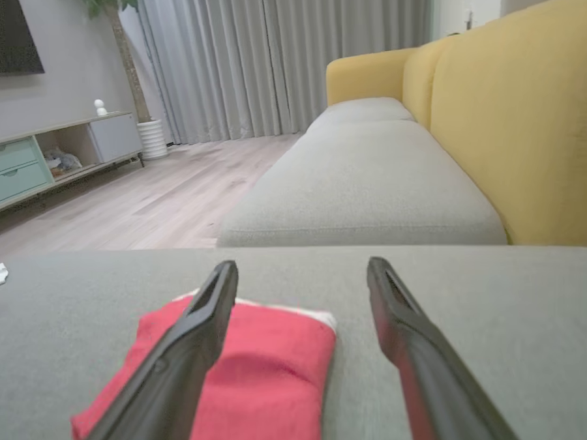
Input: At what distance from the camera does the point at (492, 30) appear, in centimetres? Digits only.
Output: 79.1
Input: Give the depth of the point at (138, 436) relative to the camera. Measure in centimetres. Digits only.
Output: 5.3
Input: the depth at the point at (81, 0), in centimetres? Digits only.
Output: 292.4
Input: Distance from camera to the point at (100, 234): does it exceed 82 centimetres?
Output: Yes
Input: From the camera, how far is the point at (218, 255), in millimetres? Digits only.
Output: 457
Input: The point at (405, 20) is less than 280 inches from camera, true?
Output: Yes
